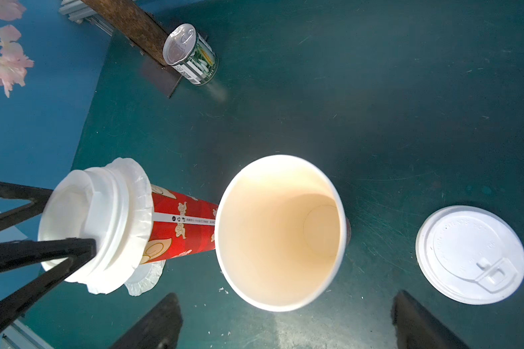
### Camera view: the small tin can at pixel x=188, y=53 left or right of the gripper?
left

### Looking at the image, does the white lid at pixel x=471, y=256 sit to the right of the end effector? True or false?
True

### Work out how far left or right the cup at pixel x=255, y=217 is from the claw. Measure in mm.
22 left

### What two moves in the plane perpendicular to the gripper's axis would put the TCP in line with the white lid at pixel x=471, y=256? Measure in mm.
188 right, then 74 down

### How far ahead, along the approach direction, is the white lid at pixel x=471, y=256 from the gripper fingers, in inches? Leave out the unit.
4.2

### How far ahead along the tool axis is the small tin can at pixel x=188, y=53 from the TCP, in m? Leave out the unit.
0.366

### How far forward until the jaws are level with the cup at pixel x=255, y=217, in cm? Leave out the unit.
9.0

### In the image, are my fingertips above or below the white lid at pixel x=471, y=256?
Below

